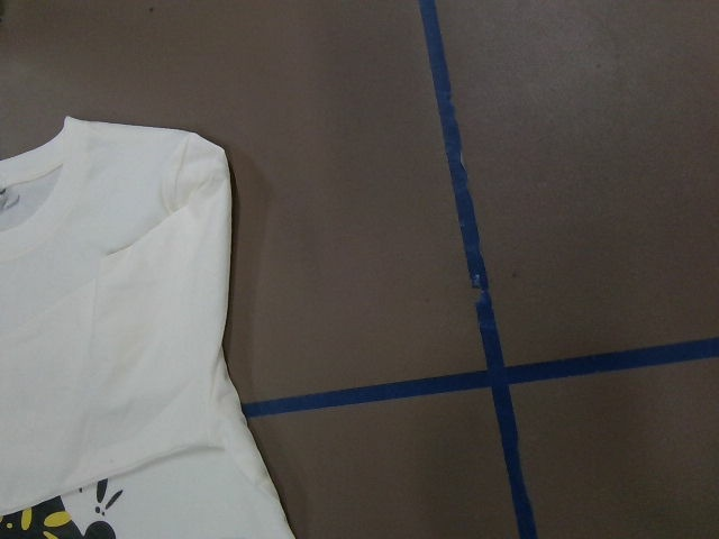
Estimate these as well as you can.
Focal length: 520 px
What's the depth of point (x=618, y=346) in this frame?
About 28.8 cm.

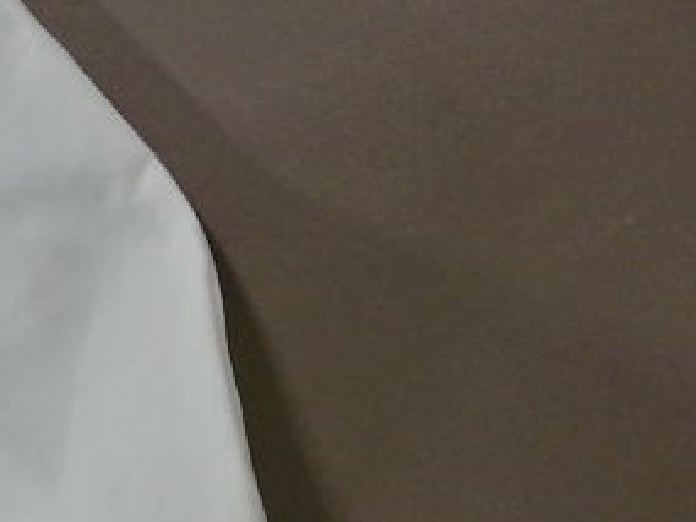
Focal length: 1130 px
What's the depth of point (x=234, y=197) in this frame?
About 23.0 cm.

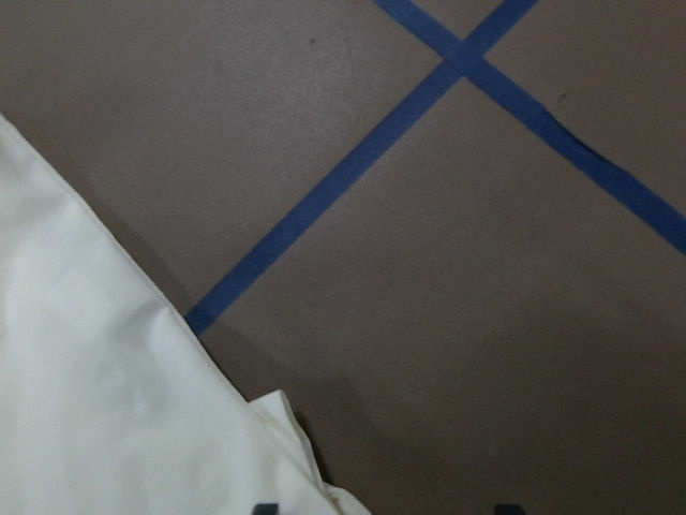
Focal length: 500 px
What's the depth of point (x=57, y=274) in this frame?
About 20.5 cm.

